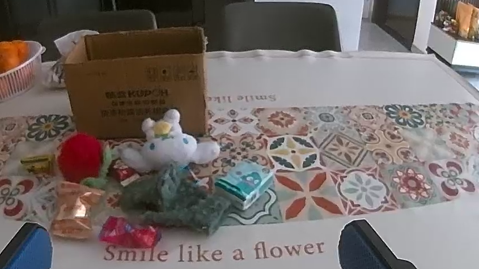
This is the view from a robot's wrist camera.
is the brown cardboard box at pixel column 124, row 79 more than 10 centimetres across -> Yes.
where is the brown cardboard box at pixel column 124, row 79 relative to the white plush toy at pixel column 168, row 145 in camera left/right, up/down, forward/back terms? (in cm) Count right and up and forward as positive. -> -7.3, 10.3, 3.2
